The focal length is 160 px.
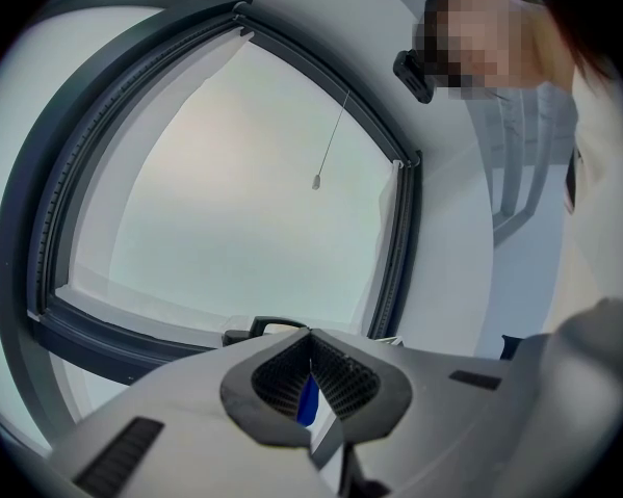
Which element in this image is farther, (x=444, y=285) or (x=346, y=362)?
(x=444, y=285)

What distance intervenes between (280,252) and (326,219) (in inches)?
5.81

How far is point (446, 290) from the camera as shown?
38.3 centimetres

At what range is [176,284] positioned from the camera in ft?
0.723

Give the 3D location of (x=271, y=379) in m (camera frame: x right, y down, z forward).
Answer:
(-0.020, 0.068, 0.066)

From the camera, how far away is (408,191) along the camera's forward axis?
53.7cm

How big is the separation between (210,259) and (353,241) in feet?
1.206

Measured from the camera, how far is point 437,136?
464mm

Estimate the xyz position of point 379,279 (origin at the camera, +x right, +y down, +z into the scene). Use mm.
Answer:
(231, 103, 509)

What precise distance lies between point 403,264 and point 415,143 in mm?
548

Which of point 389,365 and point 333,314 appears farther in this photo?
point 333,314

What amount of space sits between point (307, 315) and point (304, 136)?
45.5 centimetres

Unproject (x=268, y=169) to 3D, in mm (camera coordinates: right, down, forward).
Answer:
(-90, -169, 307)

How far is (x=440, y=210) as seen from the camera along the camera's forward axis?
463mm

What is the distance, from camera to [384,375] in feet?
0.170

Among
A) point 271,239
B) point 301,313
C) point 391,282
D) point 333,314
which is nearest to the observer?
point 271,239

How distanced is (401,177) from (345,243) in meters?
0.413

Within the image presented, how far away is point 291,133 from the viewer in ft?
1.083

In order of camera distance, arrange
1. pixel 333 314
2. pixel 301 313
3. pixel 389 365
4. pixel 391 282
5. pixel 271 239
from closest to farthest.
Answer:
pixel 389 365
pixel 271 239
pixel 301 313
pixel 333 314
pixel 391 282

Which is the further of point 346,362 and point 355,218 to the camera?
point 355,218

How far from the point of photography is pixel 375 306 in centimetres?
49.2

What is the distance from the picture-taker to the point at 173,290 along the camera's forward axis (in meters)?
0.217

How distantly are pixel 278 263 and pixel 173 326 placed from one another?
240mm
